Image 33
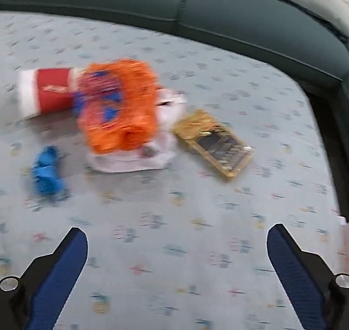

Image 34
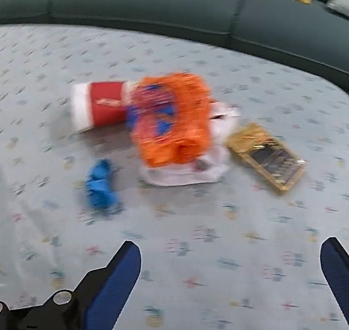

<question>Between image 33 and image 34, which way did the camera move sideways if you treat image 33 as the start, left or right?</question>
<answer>left</answer>
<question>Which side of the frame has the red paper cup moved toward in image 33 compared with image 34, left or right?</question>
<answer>left</answer>
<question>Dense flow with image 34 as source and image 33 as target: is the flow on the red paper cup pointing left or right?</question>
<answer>left</answer>
